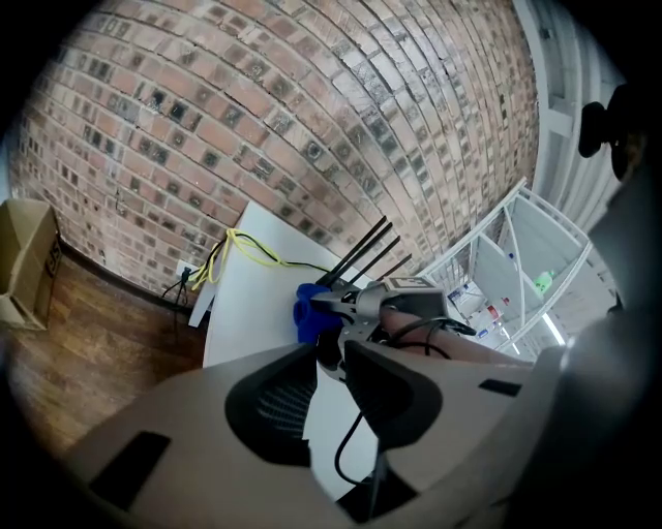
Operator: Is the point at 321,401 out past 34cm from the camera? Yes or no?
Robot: no
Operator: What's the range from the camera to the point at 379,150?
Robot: 40.5cm
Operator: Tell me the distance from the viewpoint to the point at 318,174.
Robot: 41.8cm
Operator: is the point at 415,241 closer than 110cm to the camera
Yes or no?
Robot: yes
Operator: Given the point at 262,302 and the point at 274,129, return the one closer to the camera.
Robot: the point at 262,302
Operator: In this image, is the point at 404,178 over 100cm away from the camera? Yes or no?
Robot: no
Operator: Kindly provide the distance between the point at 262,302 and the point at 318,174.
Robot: 37.6cm
